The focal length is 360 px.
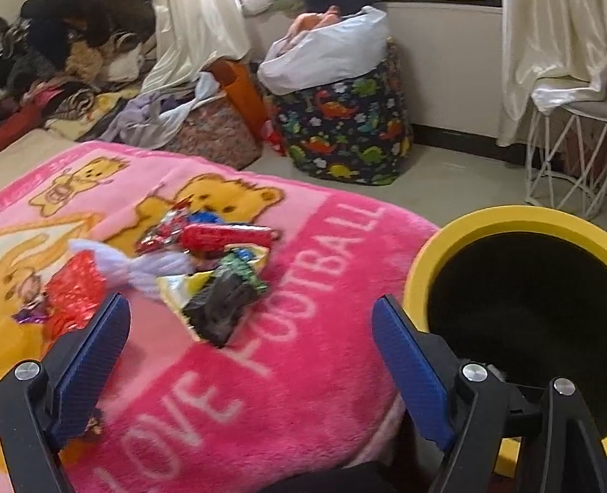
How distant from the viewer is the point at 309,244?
369mm

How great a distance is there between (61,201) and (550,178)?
1.36 meters

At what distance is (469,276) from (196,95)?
1342mm

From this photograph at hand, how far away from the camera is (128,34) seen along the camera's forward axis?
1358 millimetres

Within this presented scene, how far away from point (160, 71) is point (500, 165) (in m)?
1.64

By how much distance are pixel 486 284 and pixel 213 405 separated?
0.999 ft

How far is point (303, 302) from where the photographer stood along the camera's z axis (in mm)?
316

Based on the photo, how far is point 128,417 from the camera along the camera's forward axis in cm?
22.5

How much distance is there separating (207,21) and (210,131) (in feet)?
2.12

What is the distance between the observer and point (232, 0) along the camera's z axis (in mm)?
1381

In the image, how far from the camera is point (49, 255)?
402 millimetres

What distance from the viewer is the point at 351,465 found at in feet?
0.79

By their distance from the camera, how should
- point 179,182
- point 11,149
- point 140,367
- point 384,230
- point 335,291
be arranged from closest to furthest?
point 140,367, point 335,291, point 384,230, point 179,182, point 11,149

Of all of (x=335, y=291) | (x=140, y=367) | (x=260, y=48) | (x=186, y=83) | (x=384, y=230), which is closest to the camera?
(x=140, y=367)

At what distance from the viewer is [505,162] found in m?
1.32

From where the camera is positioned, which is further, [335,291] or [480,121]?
[480,121]

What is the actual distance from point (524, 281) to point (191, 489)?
38.0 centimetres

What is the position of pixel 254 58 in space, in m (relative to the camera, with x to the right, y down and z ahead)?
(-0.235, -0.986, 1.661)

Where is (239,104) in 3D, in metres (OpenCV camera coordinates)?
(-0.293, -0.673, 1.564)

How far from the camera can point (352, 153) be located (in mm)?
1233

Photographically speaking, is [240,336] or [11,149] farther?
[11,149]

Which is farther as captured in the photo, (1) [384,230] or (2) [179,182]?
(2) [179,182]

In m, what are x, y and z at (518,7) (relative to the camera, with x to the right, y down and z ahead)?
(0.759, -0.741, 0.806)
